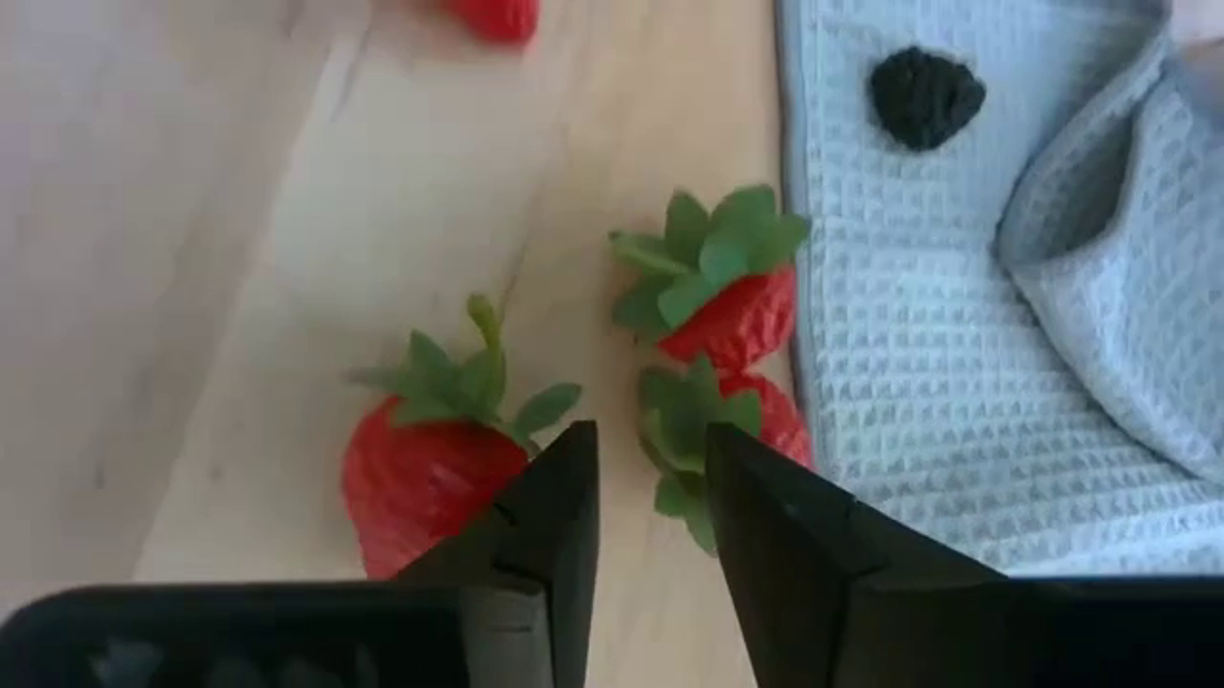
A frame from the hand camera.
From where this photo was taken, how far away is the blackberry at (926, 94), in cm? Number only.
15.4
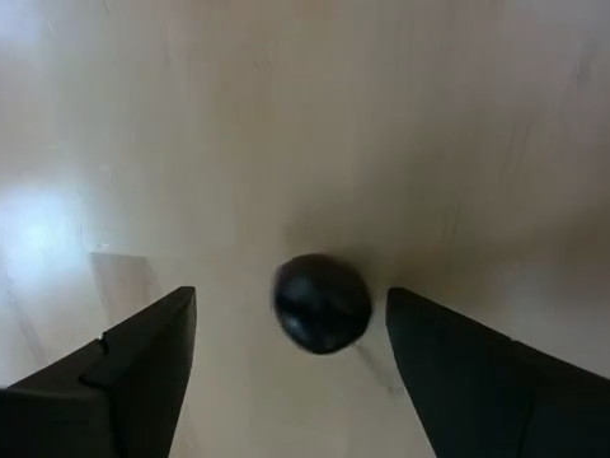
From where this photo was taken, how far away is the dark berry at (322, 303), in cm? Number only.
10.8
